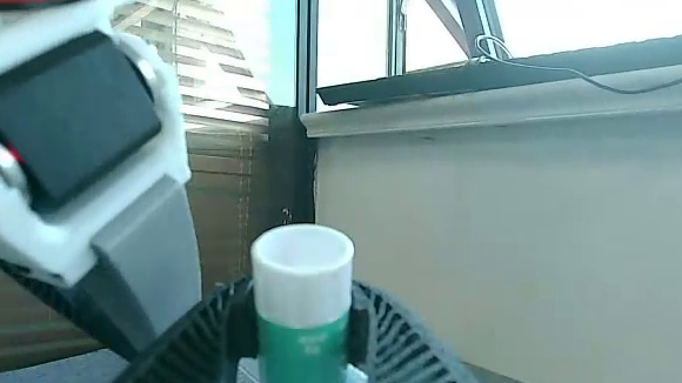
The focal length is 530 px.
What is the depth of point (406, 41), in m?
0.746
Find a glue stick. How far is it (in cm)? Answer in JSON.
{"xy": [291, 293], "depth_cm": 10.5}
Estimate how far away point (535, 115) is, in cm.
41.1
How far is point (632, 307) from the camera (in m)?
0.402
